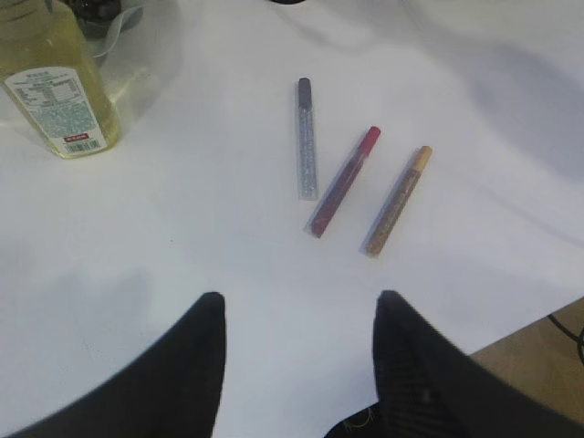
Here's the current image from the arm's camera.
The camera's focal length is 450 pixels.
What's the as-the-crow-flies distance from pixel column 441, row 239 to pixel column 139, row 182? Report lengths in inches. No need to be exact.
About 11 inches apart.
Of the two, pixel column 166, row 54 and pixel column 40, row 227, which is closest to the camera?
Should be pixel column 40, row 227.
Between pixel column 294, row 213 and pixel column 40, row 227, how far is it? Report lengths in inches. No need to be exact.
Best guess: 8 inches.
Which of pixel column 33, row 356 and pixel column 441, row 239 is the camera farther from?
Looks like pixel column 441, row 239.
Pixel column 407, row 204 closer than 7 inches to the lens?
No
